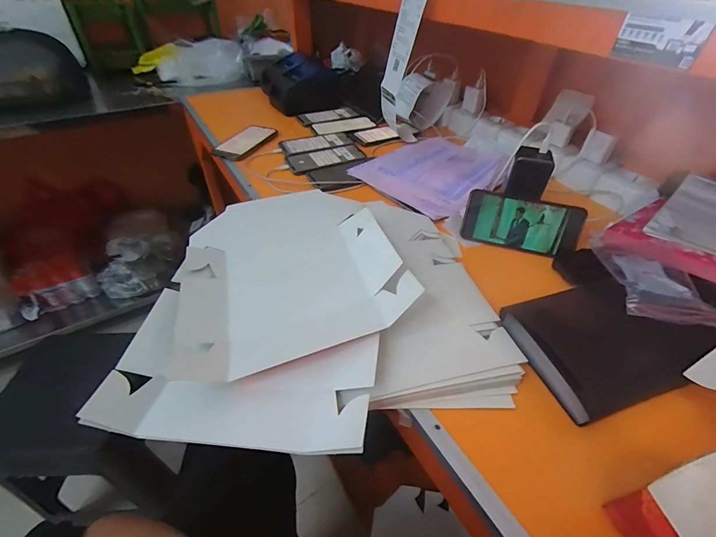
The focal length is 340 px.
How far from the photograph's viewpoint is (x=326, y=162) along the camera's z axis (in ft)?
2.37

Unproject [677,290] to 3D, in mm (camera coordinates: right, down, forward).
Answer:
(378, 27, 399)

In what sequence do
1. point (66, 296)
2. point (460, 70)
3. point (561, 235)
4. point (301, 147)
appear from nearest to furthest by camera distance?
point (561, 235)
point (301, 147)
point (460, 70)
point (66, 296)

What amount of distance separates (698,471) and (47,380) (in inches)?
42.82

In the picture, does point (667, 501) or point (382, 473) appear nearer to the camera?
point (667, 501)

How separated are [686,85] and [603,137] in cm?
17.8

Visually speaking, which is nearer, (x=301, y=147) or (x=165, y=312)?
(x=165, y=312)

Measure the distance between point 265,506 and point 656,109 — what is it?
3.746ft

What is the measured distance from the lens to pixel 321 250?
48.1cm

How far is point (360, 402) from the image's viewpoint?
30.5cm

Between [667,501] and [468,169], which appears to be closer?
[667,501]

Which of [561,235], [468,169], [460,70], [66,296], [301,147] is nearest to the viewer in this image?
[561,235]

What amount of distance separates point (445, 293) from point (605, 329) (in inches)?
6.92

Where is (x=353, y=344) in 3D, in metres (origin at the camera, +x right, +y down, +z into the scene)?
(-0.005, 0.079, 0.352)

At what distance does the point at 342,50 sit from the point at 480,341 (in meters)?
1.11

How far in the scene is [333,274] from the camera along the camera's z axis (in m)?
0.44

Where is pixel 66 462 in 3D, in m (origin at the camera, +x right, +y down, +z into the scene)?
(-0.635, 0.422, 0.734)

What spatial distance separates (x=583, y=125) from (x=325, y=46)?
86.7cm

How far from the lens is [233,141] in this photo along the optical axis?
77.5 centimetres

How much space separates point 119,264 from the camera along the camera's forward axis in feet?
4.51

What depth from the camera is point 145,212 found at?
1.63 metres

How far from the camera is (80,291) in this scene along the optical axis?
1.36 m

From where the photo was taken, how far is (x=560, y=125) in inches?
26.70
